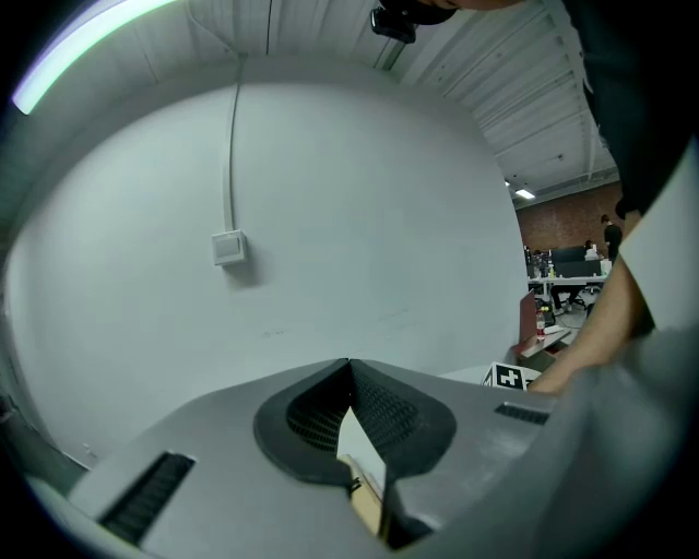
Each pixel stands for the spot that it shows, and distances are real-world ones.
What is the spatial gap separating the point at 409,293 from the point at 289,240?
47.1cm

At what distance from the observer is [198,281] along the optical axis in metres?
0.395

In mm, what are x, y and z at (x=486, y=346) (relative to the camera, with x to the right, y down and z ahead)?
(841, 426, 804)

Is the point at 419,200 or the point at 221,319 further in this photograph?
the point at 419,200

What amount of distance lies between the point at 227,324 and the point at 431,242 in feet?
2.709

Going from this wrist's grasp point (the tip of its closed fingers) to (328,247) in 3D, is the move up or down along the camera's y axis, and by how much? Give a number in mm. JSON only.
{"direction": "up", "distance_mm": 154}

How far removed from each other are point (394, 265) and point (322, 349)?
393mm

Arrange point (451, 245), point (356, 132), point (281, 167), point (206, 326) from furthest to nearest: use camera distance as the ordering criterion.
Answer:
point (451, 245) > point (356, 132) > point (281, 167) > point (206, 326)

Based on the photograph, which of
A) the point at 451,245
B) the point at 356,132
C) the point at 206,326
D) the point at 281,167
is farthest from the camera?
the point at 451,245

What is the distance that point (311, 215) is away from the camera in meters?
0.516

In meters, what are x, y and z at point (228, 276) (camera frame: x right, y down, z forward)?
(-0.364, -0.003, 0.429)

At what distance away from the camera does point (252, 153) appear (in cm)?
45.4

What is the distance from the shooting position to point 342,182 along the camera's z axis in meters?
0.555

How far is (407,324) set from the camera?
61.3 centimetres

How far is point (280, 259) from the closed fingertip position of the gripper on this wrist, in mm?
447

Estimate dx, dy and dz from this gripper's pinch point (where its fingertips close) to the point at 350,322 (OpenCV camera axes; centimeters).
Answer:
(-0.9, 9.7, 43.1)

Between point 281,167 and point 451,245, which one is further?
point 451,245

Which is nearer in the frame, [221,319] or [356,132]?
[221,319]

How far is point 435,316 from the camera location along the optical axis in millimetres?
662

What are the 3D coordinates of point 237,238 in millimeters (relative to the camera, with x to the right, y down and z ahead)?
(-317, -111, 405)

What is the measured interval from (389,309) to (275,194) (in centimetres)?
56.0

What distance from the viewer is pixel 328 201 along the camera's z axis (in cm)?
53.5

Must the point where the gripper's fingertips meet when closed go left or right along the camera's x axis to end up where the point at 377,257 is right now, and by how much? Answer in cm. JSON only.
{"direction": "right", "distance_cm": 8.9}

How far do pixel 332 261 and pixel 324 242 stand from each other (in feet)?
0.216

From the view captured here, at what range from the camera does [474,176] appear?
862mm

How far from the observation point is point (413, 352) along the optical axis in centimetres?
61.8

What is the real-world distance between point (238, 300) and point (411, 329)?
0.618 metres
